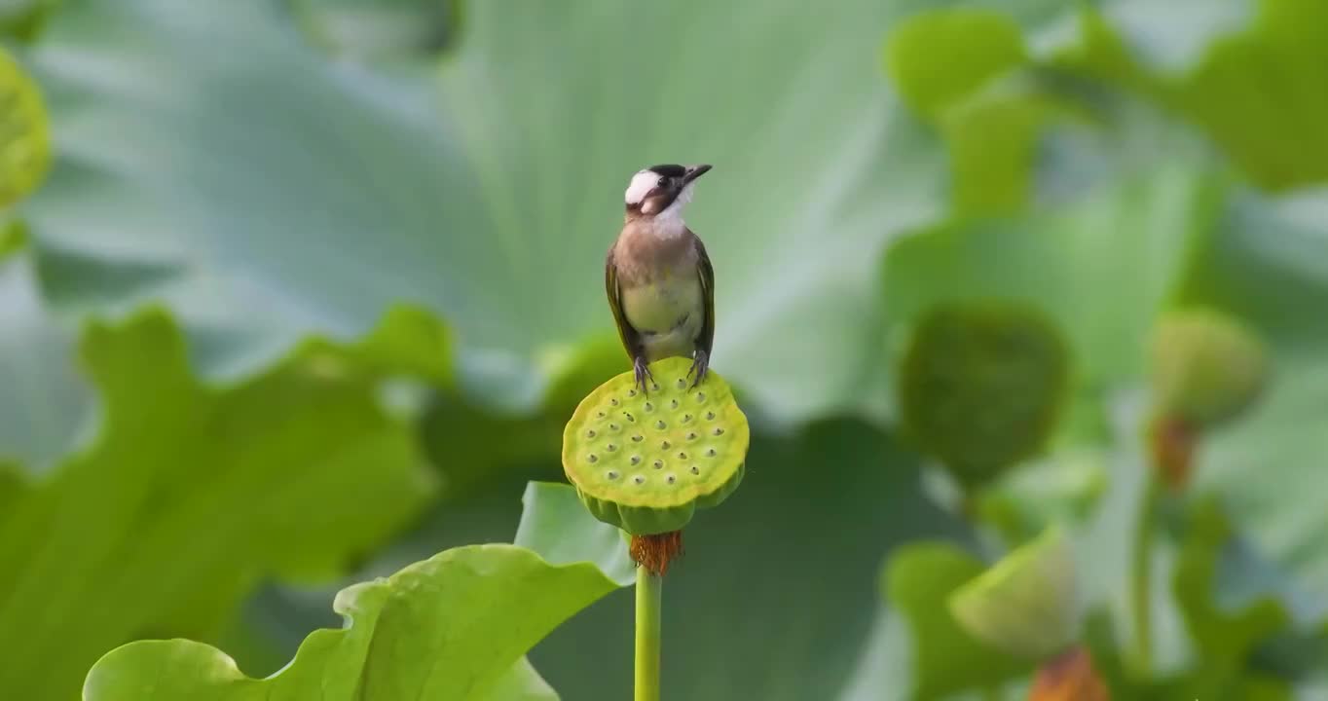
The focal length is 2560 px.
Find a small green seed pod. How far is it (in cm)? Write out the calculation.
Location: (656, 449)
Edge pixels: (570, 481), (745, 416)
Size in the image = √((745 − 570)² + (481 − 416)²) = 187 px
Physical size ≈ 9.7 cm
Distance from the camera = focal length × physical size ÷ size in the image = 2560 × 9.7 ÷ 187 = 132.8 cm
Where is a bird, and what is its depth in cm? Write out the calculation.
Location: (660, 275)
Edge pixels: (645, 391), (655, 166)
Size in the image = √((655 − 645)² + (391 − 166)²) = 225 px
Physical size ≈ 12.4 cm
Distance from the camera = focal length × physical size ÷ size in the image = 2560 × 12.4 ÷ 225 = 141.1 cm
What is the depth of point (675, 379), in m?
1.365
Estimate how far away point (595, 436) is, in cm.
133.5
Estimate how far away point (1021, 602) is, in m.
1.965
